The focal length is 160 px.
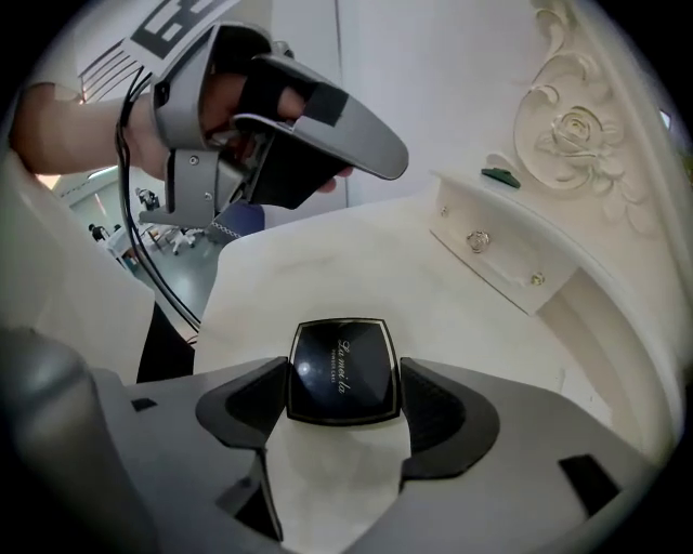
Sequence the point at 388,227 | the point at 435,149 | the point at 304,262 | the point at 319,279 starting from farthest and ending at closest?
1. the point at 435,149
2. the point at 388,227
3. the point at 304,262
4. the point at 319,279

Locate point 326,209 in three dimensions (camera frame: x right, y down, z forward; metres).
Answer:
(-0.092, -0.352, 0.791)

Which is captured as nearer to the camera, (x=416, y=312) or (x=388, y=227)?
(x=416, y=312)

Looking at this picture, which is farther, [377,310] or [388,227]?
[388,227]

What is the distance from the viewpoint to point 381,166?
8.4 cm

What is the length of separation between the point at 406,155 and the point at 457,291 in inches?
5.21

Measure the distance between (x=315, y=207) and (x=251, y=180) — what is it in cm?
74.5

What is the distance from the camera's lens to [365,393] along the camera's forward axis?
90 millimetres

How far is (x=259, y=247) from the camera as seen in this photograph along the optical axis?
0.756 ft

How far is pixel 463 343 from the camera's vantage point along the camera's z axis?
0.361 ft

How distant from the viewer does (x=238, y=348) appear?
12.2 centimetres

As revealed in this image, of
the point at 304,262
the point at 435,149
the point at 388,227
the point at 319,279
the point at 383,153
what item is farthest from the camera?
the point at 435,149

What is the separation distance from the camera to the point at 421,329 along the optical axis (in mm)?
124

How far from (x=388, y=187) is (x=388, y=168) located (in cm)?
45.9

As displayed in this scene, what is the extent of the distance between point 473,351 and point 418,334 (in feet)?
0.158

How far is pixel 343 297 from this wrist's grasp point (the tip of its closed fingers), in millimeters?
60

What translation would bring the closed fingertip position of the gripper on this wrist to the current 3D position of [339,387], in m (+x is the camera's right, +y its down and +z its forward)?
(0.004, 0.016, -0.015)

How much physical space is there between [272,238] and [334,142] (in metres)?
0.210

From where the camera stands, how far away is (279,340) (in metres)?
0.127

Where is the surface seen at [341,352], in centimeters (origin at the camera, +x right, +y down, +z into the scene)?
(-0.2, 4.8, 10.1)

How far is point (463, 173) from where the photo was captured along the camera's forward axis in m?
0.151

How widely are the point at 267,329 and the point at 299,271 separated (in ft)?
0.248

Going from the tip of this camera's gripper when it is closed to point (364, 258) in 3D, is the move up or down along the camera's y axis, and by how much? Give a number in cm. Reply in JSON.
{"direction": "up", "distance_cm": 7.7}

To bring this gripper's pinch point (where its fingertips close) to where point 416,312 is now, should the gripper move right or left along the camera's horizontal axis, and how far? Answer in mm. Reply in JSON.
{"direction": "right", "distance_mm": 70}

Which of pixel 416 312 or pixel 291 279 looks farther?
pixel 291 279

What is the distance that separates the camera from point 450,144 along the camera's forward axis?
24.3 centimetres

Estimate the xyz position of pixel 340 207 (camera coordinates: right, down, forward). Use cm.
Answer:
(-2.1, -36.8, 80.1)
